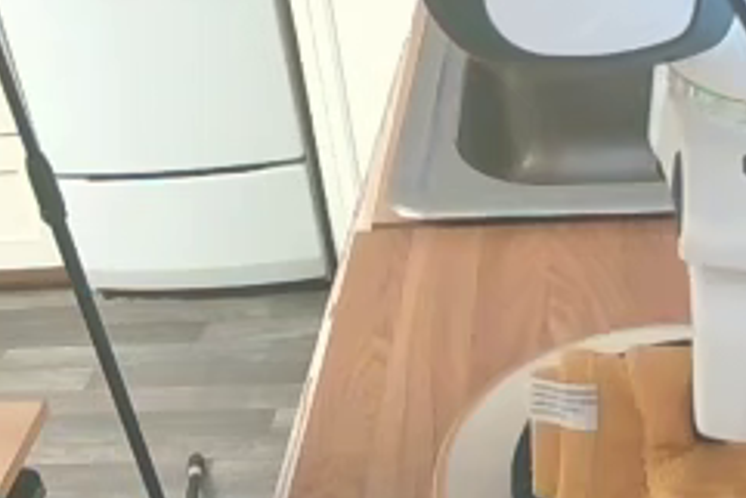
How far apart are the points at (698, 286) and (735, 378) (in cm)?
3.9
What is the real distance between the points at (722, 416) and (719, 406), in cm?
0.5
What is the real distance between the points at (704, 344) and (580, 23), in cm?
12.9
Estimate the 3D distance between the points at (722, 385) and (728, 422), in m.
0.019
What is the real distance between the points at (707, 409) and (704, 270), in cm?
5.7
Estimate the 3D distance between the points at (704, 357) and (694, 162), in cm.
7.2
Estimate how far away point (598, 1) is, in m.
0.395
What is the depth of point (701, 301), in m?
0.435
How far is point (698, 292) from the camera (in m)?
0.436
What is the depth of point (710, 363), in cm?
44.3
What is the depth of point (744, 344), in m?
0.437
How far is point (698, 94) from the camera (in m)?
0.447
